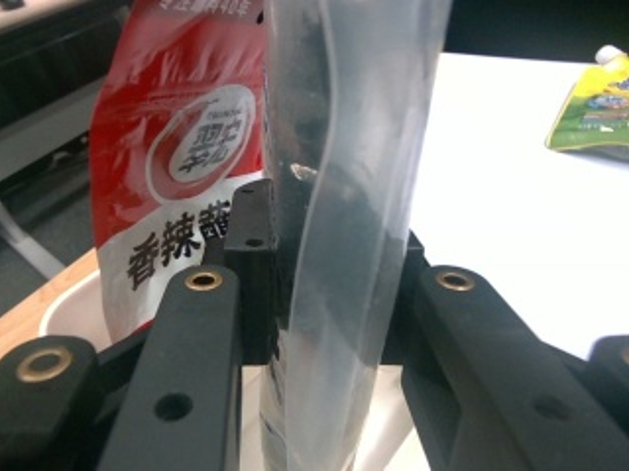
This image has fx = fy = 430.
**Question:** Estimate the true distance between pixel [238, 91] and pixel [173, 193]. In mm, please.
**Answer:** 58mm.

**Question:** How far off is pixel [173, 260] from whoever took this picture in mm?
**Answer:** 224mm.

**Question:** Give the 3D distance separating the red packet located at [177, 148] and pixel [109, 258]. In mm, please.
**Answer:** 57mm.

**Question:** Give me the depth of the can. In mm, please.
**Answer:** Not in view.

